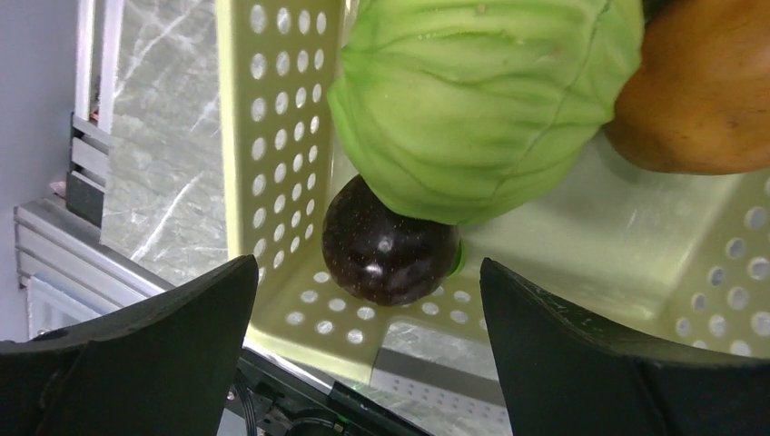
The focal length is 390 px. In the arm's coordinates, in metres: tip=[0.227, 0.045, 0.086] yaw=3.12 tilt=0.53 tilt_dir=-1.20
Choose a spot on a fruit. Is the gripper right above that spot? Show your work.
Fruit: pixel (391, 253)
Spot straight below the gripper: (375, 253)
Offset right in the picture ≈ 0.007 m
Offset up in the picture ≈ 0.000 m
Picture right, in the arm's axes = (cos(yaw), sin(yaw)) = (cos(3.12), sin(3.12)) = (-1.000, 0.022)
Picture up, in the arm's axes = (-sin(yaw), cos(yaw)) = (-0.022, -1.000)
Move = offset right × picture right + offset up × picture up = 0.007 × (-1.000, 0.022) + 0.000 × (-0.022, -1.000) = (-0.007, 0.000) m
New position = tip + move = (0.227, 0.045) + (-0.007, 0.000) = (0.220, 0.045) m
Length of the move = √((-0.007)² + 0.000²) = 0.007 m
Lined up (within 0.02 m)? 0.007 < 0.02, so yes
